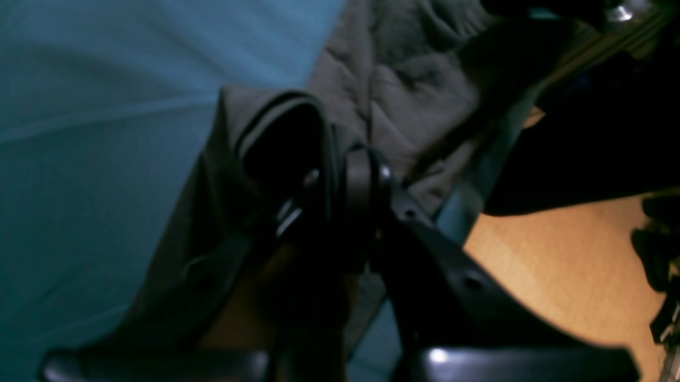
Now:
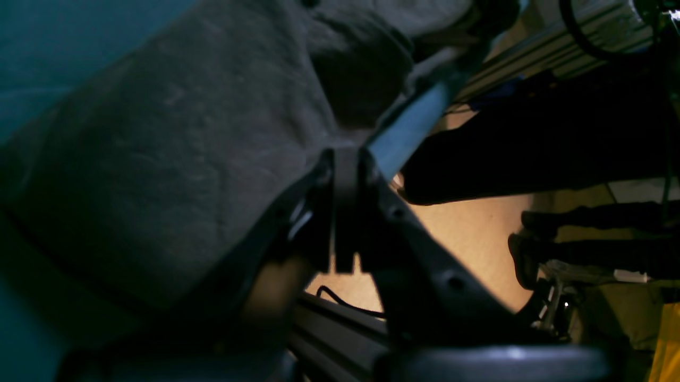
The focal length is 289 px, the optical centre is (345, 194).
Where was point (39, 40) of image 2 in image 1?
[119, 262]
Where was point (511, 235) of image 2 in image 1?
[634, 232]
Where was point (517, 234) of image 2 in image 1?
[641, 229]
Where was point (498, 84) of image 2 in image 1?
[570, 80]
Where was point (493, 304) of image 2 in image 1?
on the gripper
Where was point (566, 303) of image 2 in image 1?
out of view
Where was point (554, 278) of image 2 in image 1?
out of view
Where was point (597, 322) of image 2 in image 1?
out of view
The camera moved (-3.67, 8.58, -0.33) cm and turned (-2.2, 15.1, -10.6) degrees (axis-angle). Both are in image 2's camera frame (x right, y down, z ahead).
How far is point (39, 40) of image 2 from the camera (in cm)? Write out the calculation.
In image 1: (119, 262)
Lens distortion: too large to triangulate
Depth by eye ≈ 14.5 cm
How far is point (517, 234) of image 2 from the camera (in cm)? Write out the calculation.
In image 1: (641, 229)
Lens distortion: small
With the camera's turn undone = (641, 229) rotated by (2.2, -15.1, 10.6) degrees = (507, 250)
Parallax in y = 250 − 234 = 16 px
Pixels from centre = 250 − 194 = 56 px
Depth = (focal length × move down − pixels from centre × move ahead) ÷ parallax = (289 × 8.58 − 56 × (-0.33)) ÷ 16 = (2479.62 − (-18.48)) ÷ 16 = 2498.1 ÷ 16 = 156.1 cm
